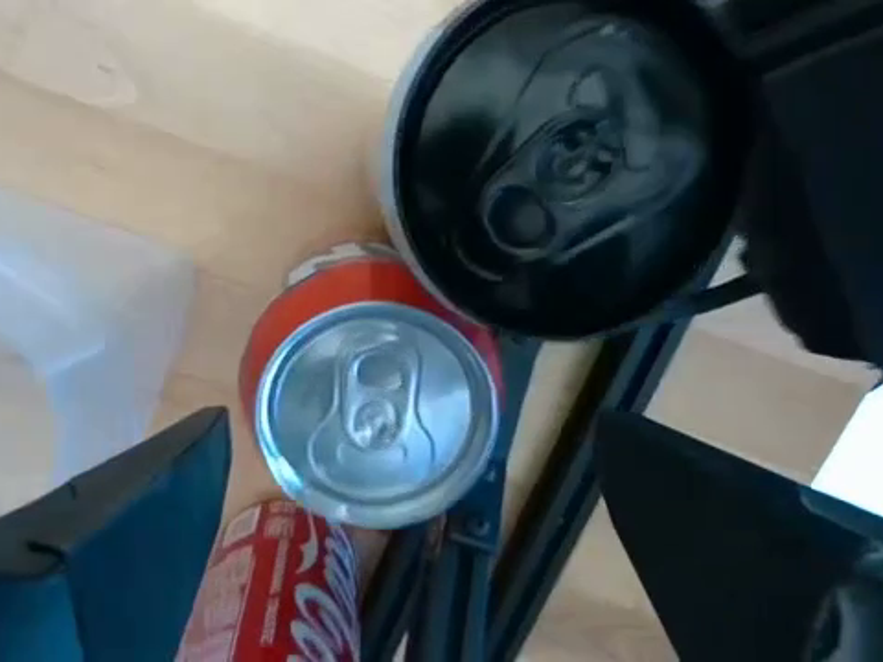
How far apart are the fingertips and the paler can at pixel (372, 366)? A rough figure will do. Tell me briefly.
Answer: The paler can at pixel (372, 366) sits 3 cm from the gripper's fingertips.
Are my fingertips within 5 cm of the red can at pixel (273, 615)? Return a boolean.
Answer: False
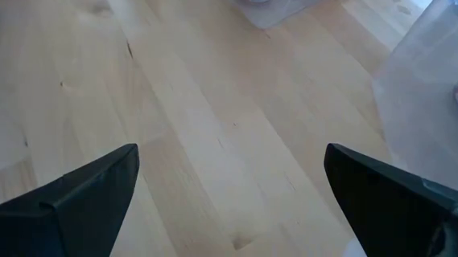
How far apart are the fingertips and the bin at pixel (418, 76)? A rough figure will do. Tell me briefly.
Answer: The bin at pixel (418, 76) sits 30 cm from the gripper's fingertips.
